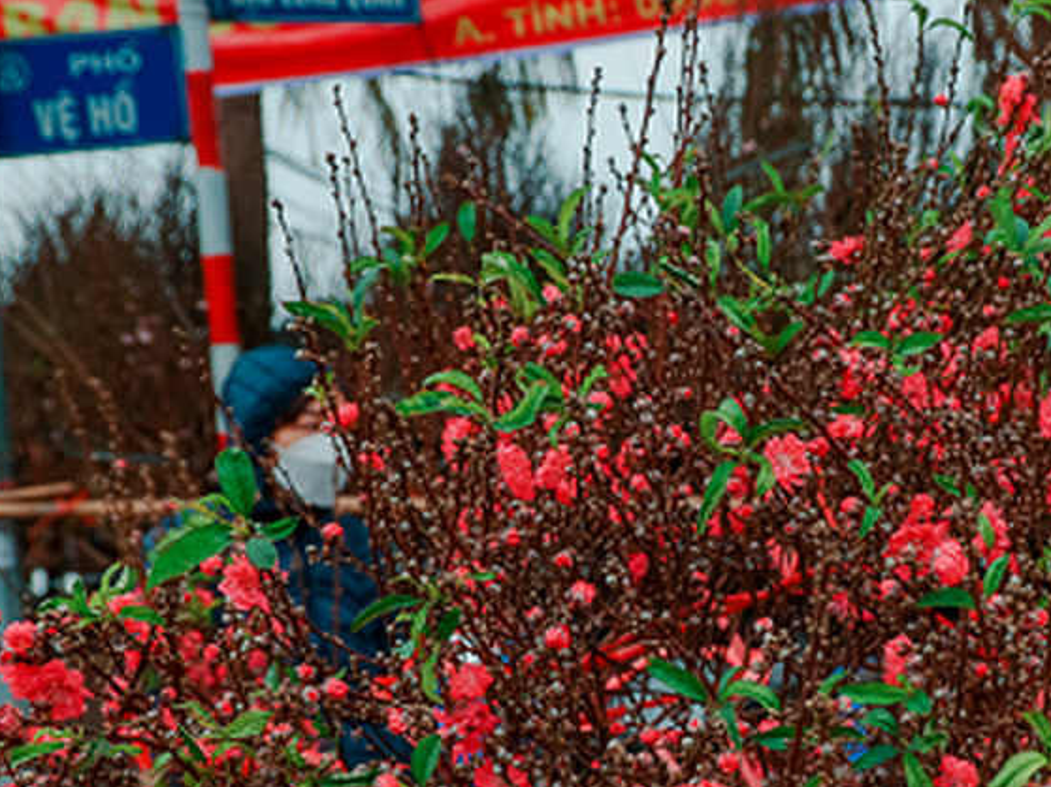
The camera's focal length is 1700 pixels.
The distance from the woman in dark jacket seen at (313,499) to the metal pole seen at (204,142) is 186 cm.
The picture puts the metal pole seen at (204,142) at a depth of 492 cm.
